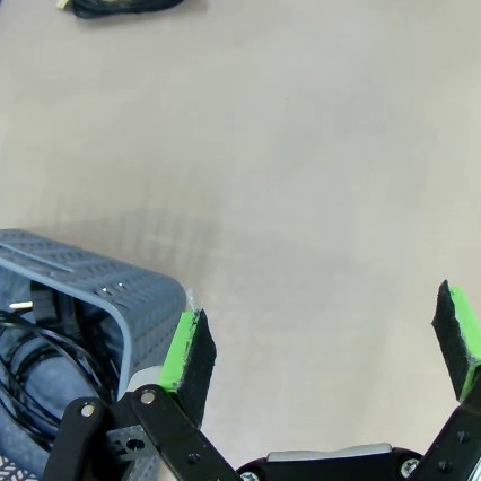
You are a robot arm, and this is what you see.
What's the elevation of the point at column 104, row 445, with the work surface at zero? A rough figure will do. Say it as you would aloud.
twenty-four centimetres
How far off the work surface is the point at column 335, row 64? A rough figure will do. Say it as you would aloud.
zero centimetres
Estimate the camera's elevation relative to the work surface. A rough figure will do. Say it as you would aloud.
thirty-two centimetres
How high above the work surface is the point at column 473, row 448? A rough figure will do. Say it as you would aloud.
twenty-five centimetres
